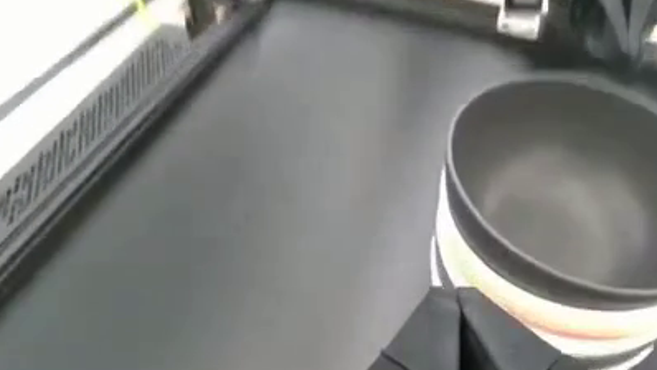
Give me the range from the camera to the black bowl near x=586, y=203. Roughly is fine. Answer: 30 centimeters.
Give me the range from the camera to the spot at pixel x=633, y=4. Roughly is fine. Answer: 39 centimeters.
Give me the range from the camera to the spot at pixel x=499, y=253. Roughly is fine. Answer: 23 centimeters.
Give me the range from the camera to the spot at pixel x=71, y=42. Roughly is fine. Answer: 207 centimeters.
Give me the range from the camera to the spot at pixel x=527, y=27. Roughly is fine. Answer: 46 centimeters.
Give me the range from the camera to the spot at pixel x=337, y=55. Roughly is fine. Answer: 59 centimeters.
